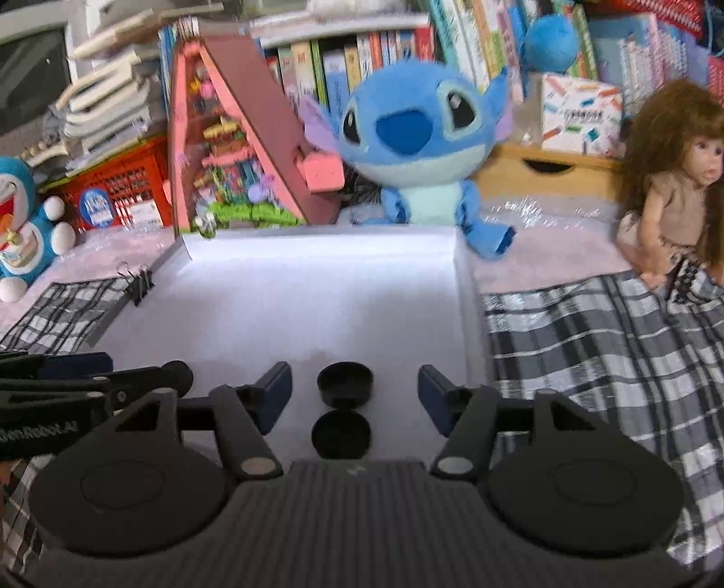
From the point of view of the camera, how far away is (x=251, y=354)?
234 mm

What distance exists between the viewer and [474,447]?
0.062 m

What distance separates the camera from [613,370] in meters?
0.171

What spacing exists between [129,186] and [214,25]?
0.267 m

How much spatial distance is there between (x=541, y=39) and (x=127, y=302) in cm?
52.4

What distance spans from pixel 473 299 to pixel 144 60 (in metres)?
0.475

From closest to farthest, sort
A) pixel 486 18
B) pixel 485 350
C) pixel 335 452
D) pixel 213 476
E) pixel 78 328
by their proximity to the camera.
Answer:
pixel 213 476 < pixel 335 452 < pixel 485 350 < pixel 78 328 < pixel 486 18

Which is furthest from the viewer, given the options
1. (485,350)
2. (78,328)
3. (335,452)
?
(78,328)

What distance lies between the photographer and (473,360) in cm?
20.1

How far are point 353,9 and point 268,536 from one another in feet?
1.514

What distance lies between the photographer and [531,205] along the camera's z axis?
356 millimetres

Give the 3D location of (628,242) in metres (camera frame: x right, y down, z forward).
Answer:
(0.299, -0.051, 0.283)

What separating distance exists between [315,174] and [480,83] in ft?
0.816

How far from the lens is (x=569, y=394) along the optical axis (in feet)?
0.569

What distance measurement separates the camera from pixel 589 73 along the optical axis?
0.302 meters

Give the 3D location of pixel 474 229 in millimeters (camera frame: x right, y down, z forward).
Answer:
(110, -55, 303)

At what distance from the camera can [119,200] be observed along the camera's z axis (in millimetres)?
427

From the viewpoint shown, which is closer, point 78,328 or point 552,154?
point 78,328

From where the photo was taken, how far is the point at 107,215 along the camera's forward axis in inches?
17.71

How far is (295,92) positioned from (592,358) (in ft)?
1.367

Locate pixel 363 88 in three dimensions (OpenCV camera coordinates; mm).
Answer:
(4, -179, 264)

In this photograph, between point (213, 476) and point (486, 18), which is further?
point (486, 18)

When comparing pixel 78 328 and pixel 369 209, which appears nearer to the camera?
pixel 78 328
